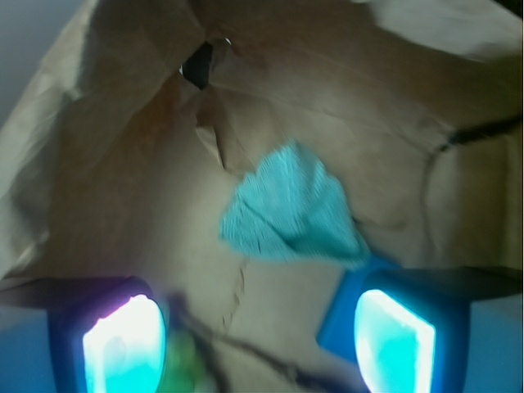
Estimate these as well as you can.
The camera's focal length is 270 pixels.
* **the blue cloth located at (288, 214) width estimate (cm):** 7
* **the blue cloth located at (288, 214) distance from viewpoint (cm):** 15
